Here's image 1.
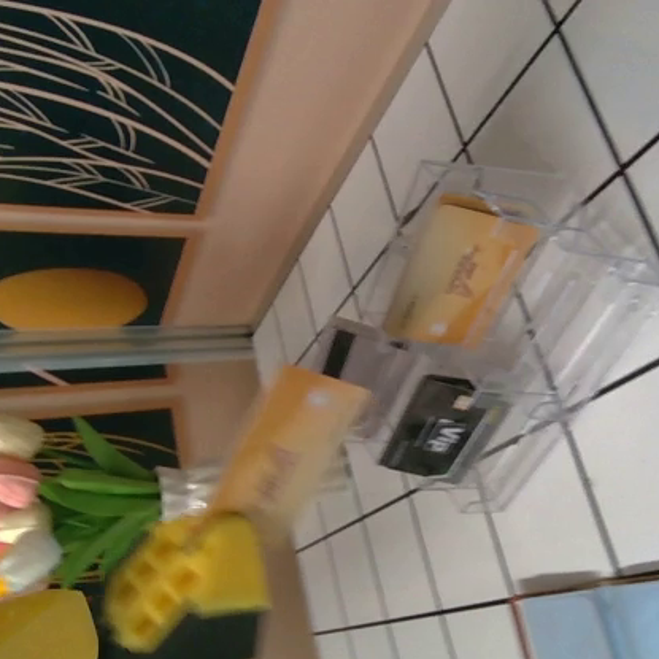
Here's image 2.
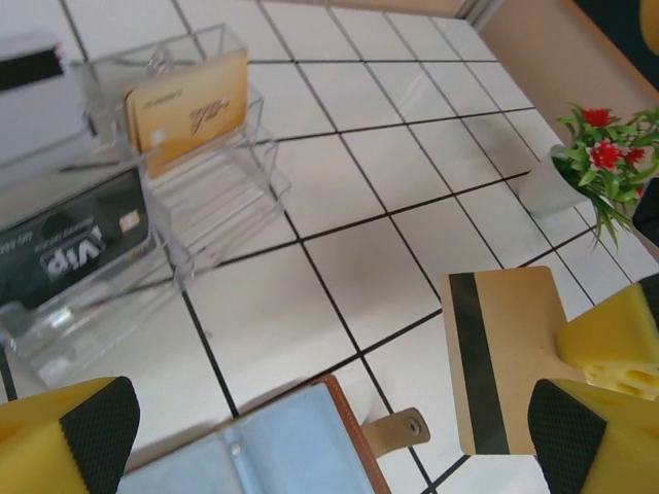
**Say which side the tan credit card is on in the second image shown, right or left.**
left

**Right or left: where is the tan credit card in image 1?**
right

